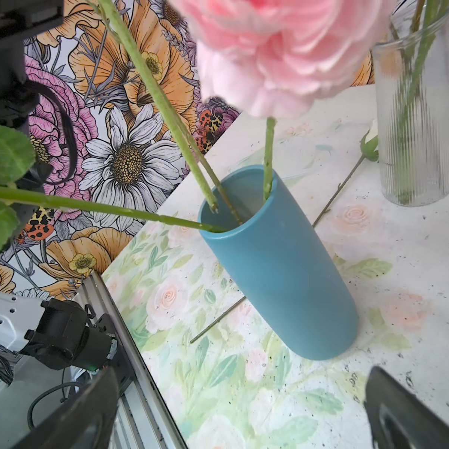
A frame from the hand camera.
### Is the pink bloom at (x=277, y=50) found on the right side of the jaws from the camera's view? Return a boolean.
True

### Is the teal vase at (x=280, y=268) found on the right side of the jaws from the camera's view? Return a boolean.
True

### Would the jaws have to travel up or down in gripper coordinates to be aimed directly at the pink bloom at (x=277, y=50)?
Up

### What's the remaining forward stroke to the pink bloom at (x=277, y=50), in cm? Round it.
2 centimetres

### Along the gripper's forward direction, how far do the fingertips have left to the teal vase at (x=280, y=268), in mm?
98 millimetres

